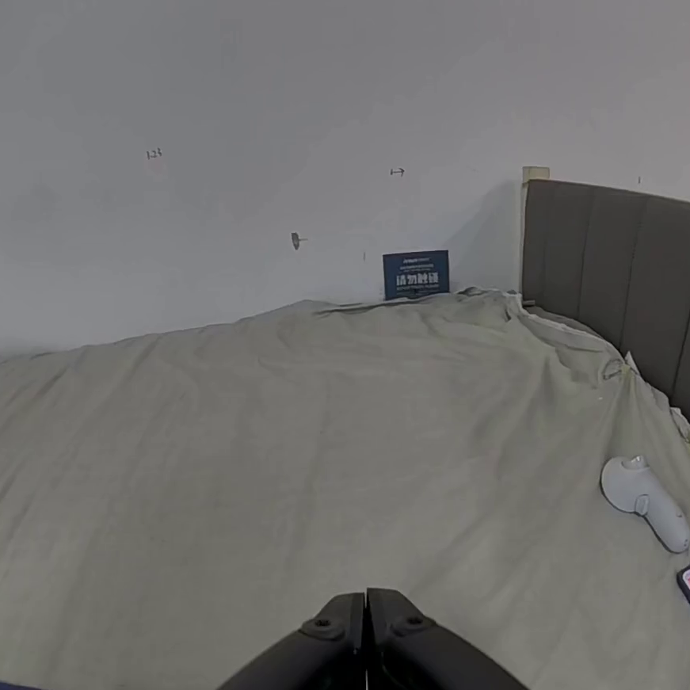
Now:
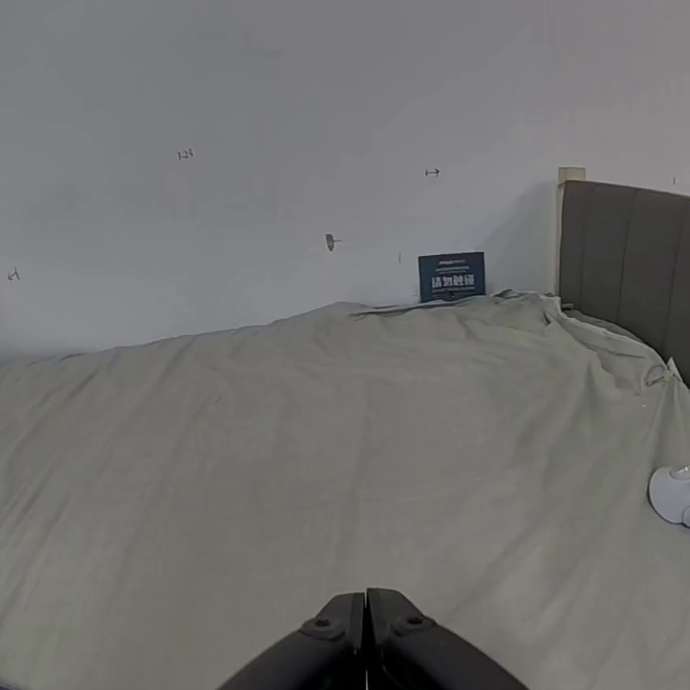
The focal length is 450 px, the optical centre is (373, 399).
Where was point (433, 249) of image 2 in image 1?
[398, 247]
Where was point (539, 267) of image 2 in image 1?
[502, 265]
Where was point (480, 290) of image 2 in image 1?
[444, 287]
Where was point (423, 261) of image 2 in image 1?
[388, 260]
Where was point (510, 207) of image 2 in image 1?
[474, 207]
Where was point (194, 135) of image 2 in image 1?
[163, 135]
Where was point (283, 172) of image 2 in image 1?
[249, 171]
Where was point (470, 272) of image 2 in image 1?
[434, 270]
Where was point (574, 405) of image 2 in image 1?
[530, 398]
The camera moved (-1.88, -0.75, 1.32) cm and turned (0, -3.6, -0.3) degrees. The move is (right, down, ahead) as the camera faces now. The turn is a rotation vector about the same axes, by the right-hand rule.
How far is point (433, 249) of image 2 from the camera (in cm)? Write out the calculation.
Match in image 1: (398, 247)
Lens distortion: small
With the camera's turn undone = (398, 247) rotated by (0, 3.6, 0.3) degrees = (427, 246)
Parallax in x = 427 − 433 = -6 px, too small to triangulate
Depth ≈ 112.1 cm
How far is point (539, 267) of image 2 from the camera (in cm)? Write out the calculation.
Match in image 1: (502, 265)
Lens distortion: too large to triangulate
Depth ≈ 115.0 cm
